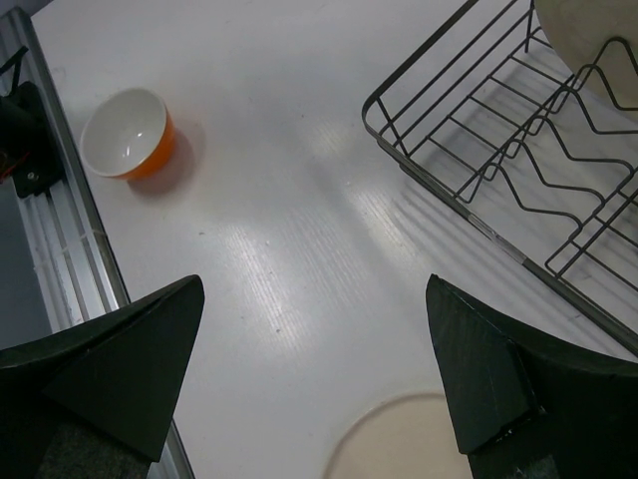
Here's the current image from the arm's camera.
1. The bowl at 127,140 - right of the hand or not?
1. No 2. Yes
1.
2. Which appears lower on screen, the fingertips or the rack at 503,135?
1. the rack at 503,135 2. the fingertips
2.
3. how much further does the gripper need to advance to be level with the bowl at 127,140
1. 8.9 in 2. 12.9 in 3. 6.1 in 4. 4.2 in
2.
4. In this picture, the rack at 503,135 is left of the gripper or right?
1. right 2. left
1.
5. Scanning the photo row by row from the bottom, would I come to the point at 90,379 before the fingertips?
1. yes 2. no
1.
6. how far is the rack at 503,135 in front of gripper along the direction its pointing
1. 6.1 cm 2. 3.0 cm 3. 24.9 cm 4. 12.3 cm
3.
